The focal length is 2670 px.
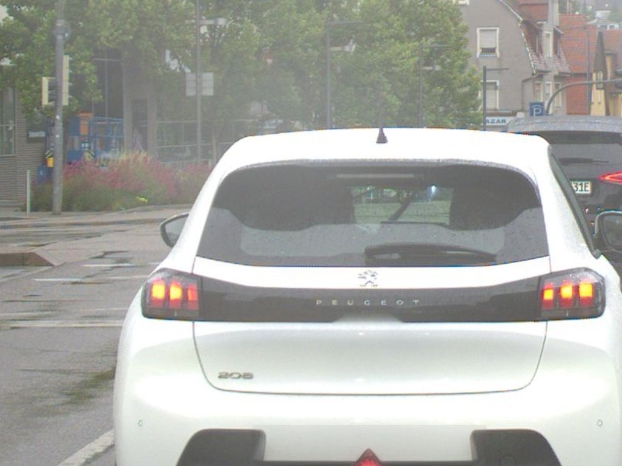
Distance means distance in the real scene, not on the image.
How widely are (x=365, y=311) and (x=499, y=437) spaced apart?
0.54 meters

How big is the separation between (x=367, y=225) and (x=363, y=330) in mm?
315

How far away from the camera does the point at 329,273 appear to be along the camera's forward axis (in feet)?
26.4

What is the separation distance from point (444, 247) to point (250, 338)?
640 mm

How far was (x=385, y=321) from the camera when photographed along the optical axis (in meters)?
7.99

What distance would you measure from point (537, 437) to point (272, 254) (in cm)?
98

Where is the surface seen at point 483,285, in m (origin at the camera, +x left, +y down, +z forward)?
(-0.52, 0.16, 8.04)

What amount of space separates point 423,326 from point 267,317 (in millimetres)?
527

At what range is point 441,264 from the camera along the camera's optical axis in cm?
796

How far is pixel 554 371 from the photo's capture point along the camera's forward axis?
26.3ft

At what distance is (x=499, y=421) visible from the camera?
7.93 meters

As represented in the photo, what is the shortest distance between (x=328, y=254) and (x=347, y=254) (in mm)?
62

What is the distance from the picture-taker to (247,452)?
7.97 metres

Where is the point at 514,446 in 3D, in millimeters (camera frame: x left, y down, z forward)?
(-604, 629, 7920)

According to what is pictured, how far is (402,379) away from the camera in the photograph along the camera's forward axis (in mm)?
7993

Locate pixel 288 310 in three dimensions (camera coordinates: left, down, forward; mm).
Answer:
(66, 231, 7978)

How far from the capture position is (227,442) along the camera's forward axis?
7947 millimetres

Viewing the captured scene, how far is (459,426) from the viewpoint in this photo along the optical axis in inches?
312
